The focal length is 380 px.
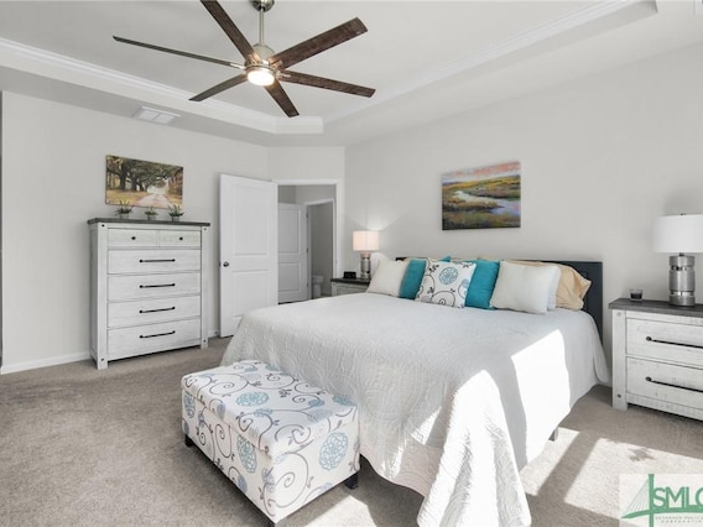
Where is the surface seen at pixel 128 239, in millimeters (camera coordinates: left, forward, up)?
(2103, 3552, 228)

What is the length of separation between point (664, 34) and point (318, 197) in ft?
17.8

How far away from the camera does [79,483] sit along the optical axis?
1.78 m

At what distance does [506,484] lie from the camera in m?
1.35

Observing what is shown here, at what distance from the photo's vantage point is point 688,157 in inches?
103

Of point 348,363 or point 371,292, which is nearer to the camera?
point 348,363

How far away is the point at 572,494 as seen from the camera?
1682 mm

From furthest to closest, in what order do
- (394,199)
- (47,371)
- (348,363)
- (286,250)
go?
(286,250) → (394,199) → (47,371) → (348,363)

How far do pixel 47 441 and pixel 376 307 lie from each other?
7.04 feet

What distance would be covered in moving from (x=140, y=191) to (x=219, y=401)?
324cm

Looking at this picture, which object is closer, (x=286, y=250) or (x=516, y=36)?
(x=516, y=36)

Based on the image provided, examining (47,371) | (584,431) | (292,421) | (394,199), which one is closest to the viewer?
(292,421)

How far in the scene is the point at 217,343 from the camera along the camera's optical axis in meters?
4.35

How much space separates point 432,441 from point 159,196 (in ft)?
13.0

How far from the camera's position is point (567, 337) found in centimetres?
225

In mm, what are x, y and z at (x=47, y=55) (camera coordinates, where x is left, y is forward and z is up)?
(2419, 3001, 1662)

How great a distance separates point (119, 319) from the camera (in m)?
3.53

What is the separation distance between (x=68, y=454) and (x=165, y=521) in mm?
918

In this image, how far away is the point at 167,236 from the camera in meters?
3.79

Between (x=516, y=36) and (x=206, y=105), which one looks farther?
(x=206, y=105)

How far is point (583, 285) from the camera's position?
9.51 feet

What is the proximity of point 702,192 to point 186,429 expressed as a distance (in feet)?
11.8

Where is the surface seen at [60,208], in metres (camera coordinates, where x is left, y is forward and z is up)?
(2.80, 3.62, 0.53)
